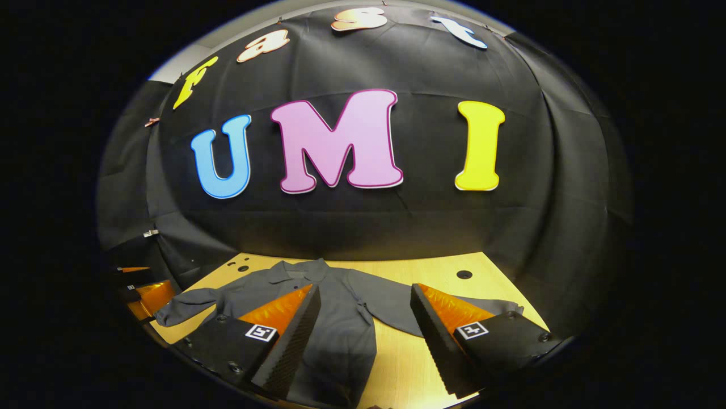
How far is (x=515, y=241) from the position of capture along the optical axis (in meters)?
0.514

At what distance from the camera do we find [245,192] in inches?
20.76

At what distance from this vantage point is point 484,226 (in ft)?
1.768

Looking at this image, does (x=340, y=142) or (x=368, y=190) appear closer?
(x=340, y=142)

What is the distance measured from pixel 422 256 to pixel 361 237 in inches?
9.26

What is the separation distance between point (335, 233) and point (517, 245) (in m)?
0.697

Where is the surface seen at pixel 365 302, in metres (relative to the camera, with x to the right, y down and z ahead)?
(0.004, 0.265, 0.404)

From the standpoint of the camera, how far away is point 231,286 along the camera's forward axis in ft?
1.387

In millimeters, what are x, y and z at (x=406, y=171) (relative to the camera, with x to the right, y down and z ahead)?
(116, -116, 475)

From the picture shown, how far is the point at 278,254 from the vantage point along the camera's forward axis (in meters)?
0.652

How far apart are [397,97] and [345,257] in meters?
0.599

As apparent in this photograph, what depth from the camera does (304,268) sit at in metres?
0.574

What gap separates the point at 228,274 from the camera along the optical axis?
1.678ft

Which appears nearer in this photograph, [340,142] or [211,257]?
[340,142]

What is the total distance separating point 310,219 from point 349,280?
9.70 inches

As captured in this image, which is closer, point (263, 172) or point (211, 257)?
point (263, 172)

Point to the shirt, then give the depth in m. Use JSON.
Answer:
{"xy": [340, 329], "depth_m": 0.302}

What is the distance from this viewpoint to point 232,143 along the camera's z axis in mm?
443
